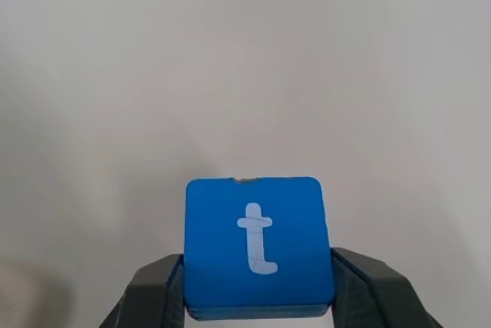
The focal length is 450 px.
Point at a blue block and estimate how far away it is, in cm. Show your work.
Location: (256, 235)
Edges: (184, 249), (328, 245)
Size in pixels = √((328 - 184)² + (249 - 245)²) = 144 px
Actual size ≈ 3.1 cm
Distance from the camera = focal length × actual size / size in pixels = 450 × 3.1 / 144 = 9.7 cm
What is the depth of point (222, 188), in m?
0.105
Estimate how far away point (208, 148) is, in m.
0.161
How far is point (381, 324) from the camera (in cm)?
6.8
